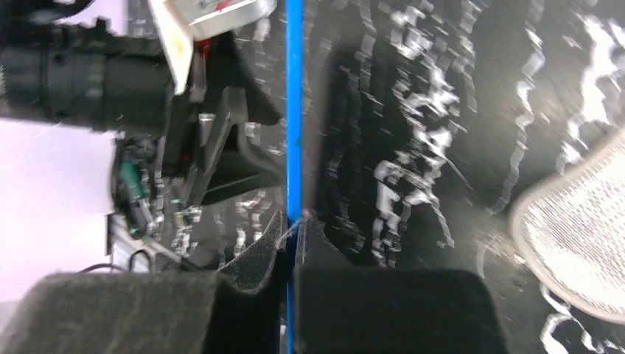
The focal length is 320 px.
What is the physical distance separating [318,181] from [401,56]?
14.5 centimetres

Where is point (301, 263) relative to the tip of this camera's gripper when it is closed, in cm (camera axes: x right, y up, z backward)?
(0.5, -0.4, 6.6)

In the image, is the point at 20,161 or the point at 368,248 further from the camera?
the point at 20,161

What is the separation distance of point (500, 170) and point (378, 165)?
100 mm

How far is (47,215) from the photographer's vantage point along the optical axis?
23.68 inches

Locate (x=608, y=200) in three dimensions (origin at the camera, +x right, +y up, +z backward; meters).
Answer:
(0.176, -0.012, -0.188)

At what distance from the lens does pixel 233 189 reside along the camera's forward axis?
242mm

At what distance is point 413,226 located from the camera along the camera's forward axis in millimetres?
281

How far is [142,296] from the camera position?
0.031 m

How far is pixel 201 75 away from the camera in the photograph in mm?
170

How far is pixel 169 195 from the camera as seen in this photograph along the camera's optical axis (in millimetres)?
527

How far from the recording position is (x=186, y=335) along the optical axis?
0.029m

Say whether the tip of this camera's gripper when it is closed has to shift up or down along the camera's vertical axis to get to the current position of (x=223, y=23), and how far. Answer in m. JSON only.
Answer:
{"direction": "up", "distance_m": 0.090}

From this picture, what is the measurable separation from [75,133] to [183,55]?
596mm

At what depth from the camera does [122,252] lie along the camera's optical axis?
0.672m

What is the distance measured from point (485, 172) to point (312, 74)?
0.194m

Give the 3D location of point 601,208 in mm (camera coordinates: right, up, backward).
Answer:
(174, -17, -191)

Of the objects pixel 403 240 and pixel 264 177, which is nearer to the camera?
pixel 264 177

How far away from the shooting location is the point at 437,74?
0.260 m

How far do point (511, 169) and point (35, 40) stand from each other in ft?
0.983

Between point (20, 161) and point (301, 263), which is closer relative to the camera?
point (301, 263)

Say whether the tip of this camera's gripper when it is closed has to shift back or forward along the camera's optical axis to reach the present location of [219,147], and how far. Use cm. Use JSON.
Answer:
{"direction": "forward", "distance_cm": 2.7}

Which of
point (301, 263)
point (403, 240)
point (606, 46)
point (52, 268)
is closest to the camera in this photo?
point (301, 263)

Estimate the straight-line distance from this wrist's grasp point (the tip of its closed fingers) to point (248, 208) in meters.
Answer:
0.277

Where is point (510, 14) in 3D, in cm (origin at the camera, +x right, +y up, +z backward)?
(14.1, 11.9, -22.6)

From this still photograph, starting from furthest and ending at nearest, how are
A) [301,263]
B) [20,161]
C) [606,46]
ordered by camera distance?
[20,161] → [606,46] → [301,263]

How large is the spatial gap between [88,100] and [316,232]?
0.148 metres
